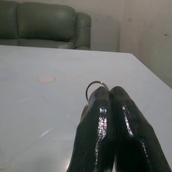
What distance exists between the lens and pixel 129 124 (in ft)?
0.204

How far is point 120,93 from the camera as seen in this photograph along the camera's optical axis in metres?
0.083

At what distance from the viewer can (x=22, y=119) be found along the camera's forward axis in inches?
10.60

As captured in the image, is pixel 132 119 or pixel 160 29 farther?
pixel 160 29

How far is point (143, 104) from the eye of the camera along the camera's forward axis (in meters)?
0.342

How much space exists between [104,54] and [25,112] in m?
0.617

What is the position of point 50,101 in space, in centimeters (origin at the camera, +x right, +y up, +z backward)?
(-7.9, -3.5, -32.3)

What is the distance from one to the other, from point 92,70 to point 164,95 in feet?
0.803

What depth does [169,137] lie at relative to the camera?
0.820ft

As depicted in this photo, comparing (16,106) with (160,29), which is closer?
(16,106)

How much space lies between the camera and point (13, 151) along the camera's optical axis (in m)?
0.209

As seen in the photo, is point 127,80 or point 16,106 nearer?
point 16,106

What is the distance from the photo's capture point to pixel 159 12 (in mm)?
841

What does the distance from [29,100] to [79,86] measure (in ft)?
0.431

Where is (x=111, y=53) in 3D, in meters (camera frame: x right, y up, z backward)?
(0.142, 0.181, -0.799)

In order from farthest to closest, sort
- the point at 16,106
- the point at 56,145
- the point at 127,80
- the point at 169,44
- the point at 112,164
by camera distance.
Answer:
the point at 169,44 → the point at 127,80 → the point at 16,106 → the point at 56,145 → the point at 112,164

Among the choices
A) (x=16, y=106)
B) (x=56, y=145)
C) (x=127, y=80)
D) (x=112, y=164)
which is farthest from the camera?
(x=127, y=80)

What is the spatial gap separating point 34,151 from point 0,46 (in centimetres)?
86.9

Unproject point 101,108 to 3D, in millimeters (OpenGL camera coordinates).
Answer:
(7, -11, -69)

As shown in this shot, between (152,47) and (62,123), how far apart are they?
854mm

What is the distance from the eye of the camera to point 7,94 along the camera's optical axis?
0.339 metres

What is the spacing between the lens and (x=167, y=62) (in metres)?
0.778

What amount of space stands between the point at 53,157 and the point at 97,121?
0.568 ft
